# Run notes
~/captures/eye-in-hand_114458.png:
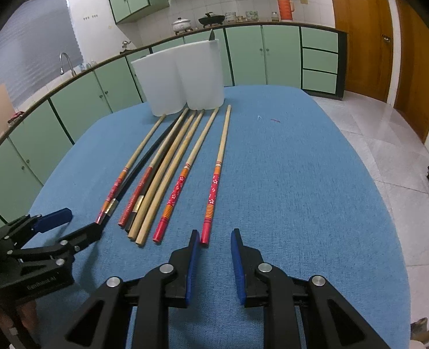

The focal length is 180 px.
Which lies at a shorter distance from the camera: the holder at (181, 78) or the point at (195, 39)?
The holder at (181, 78)
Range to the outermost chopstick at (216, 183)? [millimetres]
160 mm
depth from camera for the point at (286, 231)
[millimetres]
117 mm
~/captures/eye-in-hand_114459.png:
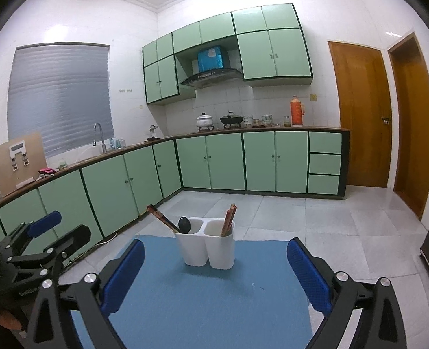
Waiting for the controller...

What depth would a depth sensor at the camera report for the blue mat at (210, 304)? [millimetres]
311 mm
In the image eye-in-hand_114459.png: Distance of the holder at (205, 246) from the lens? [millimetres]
408 mm
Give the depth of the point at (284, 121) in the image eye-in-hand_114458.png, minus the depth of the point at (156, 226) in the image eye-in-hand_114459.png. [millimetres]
-1375 mm
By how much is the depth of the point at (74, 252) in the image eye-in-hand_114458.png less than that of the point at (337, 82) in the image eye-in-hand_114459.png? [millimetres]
1571 mm
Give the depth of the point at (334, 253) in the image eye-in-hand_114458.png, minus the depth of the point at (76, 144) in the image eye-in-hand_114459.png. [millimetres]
-1408 mm
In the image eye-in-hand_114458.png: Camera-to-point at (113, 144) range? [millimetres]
278 mm
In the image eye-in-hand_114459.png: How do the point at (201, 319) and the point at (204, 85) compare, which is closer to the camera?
The point at (201, 319)
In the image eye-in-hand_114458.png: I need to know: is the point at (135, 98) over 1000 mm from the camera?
Yes
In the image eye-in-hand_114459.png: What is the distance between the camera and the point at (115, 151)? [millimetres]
1545 mm
